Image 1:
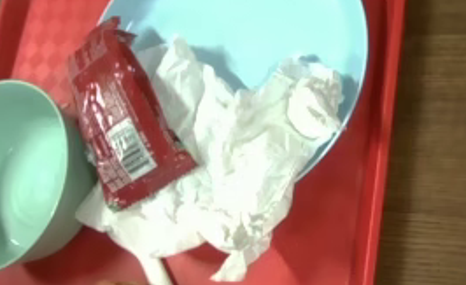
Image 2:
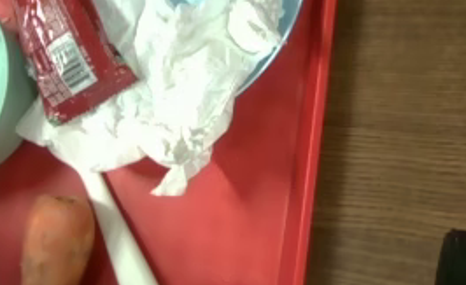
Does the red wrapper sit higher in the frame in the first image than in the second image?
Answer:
no
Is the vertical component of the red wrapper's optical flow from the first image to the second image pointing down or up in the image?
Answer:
up
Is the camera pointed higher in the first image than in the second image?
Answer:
yes
